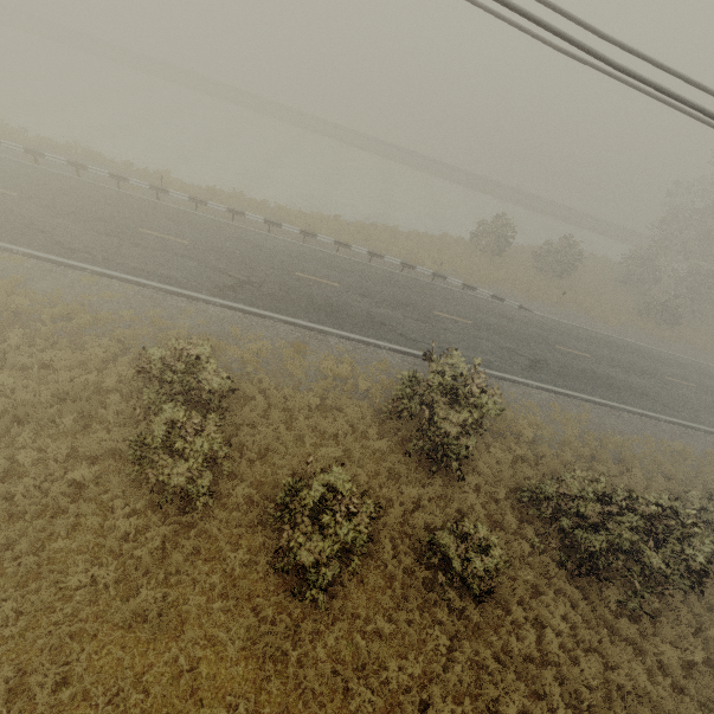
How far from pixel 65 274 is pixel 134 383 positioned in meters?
7.26

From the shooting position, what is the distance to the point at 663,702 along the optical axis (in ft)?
30.7

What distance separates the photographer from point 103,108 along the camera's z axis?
3058 centimetres

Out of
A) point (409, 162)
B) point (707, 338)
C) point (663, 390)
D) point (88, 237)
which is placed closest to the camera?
point (88, 237)

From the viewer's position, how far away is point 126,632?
7.81m

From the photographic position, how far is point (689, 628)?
11.2 metres

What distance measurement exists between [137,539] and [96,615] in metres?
1.54

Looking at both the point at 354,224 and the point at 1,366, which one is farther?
the point at 354,224

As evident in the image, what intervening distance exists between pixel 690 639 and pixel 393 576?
29.2ft

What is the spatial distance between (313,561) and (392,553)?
11.1ft

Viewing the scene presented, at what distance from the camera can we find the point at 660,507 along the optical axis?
10.4m

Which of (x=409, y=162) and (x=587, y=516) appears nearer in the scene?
(x=587, y=516)

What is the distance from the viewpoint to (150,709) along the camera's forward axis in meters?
7.14

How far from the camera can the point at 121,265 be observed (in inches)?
611

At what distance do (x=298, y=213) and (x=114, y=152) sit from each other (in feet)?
42.8

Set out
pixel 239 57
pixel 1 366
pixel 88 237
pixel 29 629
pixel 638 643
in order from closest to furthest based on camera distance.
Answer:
pixel 29 629, pixel 638 643, pixel 1 366, pixel 88 237, pixel 239 57

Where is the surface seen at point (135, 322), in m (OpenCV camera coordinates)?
(-8.01, -1.27, 13.75)

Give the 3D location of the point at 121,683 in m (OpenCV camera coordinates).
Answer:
(-4.32, 5.98, 7.08)

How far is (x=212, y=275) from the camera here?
55.0 feet
